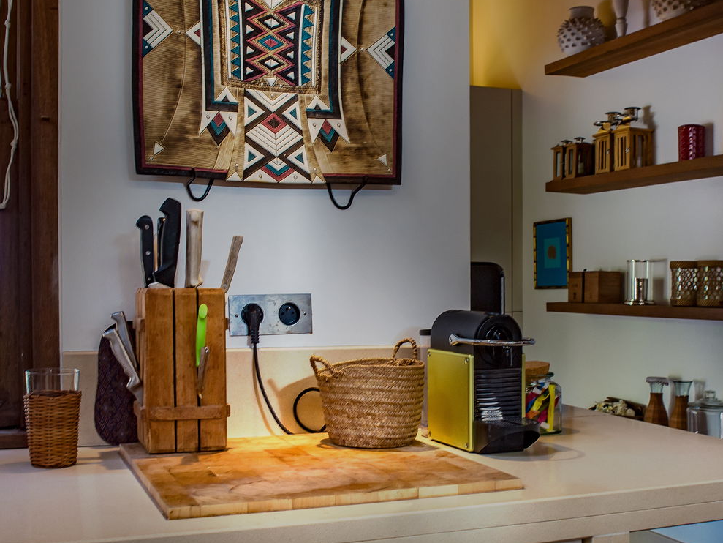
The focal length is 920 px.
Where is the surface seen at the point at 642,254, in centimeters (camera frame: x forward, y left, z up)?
(418, -132, 8)

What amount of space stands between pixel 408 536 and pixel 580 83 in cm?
379

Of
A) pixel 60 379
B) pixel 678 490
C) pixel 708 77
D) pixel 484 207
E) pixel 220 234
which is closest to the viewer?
pixel 678 490

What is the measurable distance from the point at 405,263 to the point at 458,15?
61cm

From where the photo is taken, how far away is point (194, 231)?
1.80 meters

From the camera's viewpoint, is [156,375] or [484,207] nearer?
[156,375]

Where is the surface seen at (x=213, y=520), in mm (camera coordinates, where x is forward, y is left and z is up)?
(1257, 193, -332)

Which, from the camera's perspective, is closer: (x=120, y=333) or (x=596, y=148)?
(x=120, y=333)

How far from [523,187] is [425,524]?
406 cm

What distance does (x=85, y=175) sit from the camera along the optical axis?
1.94 metres

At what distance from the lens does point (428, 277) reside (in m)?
2.15

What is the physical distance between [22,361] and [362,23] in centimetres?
102

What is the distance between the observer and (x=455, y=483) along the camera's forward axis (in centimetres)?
138

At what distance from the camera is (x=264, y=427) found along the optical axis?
1.95m

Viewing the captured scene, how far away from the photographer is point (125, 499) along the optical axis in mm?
1411

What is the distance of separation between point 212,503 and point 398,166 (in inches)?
40.3

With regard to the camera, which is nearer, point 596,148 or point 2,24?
point 2,24

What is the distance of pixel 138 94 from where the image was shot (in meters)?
1.95

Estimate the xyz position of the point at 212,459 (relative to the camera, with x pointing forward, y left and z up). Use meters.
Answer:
(1.66, 0.26, -0.33)

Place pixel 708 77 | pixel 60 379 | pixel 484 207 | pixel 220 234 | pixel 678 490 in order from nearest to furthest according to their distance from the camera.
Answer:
pixel 678 490 → pixel 60 379 → pixel 220 234 → pixel 708 77 → pixel 484 207

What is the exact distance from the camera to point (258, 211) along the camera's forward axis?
2.03 m

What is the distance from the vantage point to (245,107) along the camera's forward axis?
2004 mm

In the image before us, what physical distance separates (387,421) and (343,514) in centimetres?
46
